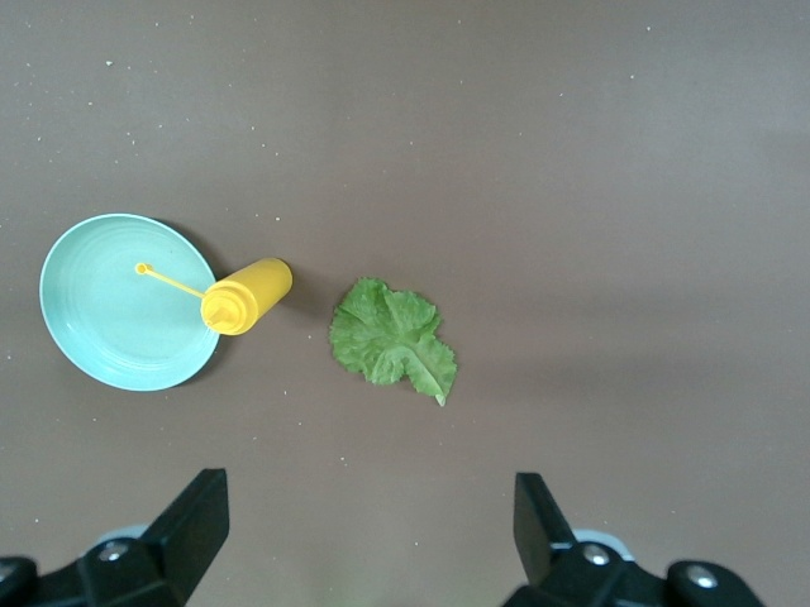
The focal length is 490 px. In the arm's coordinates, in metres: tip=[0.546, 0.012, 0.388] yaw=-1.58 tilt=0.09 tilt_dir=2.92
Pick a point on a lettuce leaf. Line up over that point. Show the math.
Lettuce leaf: at (394, 339)
Where the gripper would land: (401, 288)
Gap right in the image ≈ -0.008 m
Gap up in the image ≈ -0.056 m
Image right, in the arm's axes = (cos(yaw), sin(yaw)) = (cos(-1.58), sin(-1.58)) = (-0.009, -1.000)
Image up, in the arm's axes = (-sin(yaw), cos(yaw)) = (1.000, -0.009)
Move = gap right × image right + gap up × image up = -0.008 × (-0.009, -1.000) + (-0.056) × (1.000, -0.009) = (-0.056, 0.009) m
New position = tip + move = (0.546, 0.012) + (-0.056, 0.009) = (0.490, 0.021) m
Length of the move = √((-0.056)² + 0.009²) = 0.057 m
Lined up before moving (within 0.02 m)? 0.057 ≥ 0.02, so no
